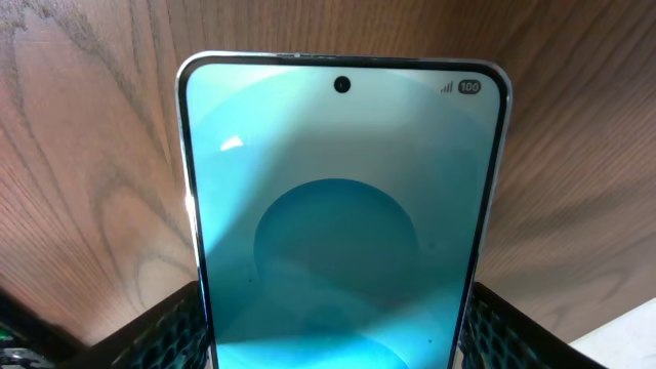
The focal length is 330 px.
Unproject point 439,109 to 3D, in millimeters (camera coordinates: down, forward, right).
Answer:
(-15, 67, 22)

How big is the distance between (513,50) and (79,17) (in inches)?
8.04

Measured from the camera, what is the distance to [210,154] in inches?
2.87

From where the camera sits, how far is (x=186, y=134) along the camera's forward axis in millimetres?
72

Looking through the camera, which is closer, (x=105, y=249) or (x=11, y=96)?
(x=11, y=96)

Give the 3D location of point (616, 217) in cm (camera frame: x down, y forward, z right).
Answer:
(2.8, 27.8, 24.1)

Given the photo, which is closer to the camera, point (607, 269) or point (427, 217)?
point (427, 217)

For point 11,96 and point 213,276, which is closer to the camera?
point 213,276

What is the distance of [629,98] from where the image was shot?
190 millimetres

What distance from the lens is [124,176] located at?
0.22 metres

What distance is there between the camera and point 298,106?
6.8 cm

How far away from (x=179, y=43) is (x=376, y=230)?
138mm

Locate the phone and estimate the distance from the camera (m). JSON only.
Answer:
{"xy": [338, 205], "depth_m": 0.076}

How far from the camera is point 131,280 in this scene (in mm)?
318

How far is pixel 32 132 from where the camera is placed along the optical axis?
189 millimetres

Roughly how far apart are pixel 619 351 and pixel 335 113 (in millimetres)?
618

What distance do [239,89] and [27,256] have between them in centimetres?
33.2

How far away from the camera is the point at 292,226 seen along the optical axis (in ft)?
0.26
